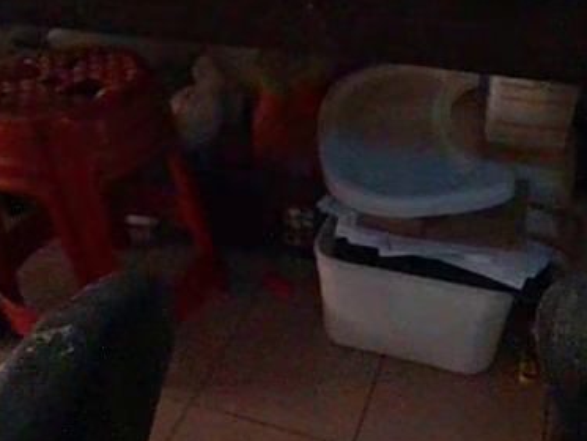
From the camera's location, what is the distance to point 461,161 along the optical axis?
97.5cm

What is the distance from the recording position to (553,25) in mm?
455

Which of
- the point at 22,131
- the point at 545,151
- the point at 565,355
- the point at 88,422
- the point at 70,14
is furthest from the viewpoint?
the point at 545,151

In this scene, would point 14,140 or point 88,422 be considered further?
point 14,140

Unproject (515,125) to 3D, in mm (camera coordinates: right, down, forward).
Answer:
(352, -150, 1005)

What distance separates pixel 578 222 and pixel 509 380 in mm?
267

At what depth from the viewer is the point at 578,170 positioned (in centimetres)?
99.6

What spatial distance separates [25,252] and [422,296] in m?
0.669

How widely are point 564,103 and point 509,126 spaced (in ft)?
0.291

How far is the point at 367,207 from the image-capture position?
920 mm

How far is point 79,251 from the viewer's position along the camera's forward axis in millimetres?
885

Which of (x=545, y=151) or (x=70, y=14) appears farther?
(x=545, y=151)

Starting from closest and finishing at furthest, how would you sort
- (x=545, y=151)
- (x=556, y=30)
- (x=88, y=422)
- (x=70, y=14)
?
(x=88, y=422)
(x=556, y=30)
(x=70, y=14)
(x=545, y=151)

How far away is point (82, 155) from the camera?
845 mm

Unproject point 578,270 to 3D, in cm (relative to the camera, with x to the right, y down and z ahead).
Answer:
(39.0, 6.7, 85.0)

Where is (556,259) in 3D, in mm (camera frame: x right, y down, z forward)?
(361, 53, 857)

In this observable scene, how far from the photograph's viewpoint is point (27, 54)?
986 mm

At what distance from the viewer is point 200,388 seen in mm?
998

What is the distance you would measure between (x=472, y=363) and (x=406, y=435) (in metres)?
0.158

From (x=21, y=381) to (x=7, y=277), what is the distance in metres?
1.052

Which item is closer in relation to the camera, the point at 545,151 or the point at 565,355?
the point at 565,355

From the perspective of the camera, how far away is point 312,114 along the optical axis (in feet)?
3.738

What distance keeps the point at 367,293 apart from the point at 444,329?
12.8 centimetres
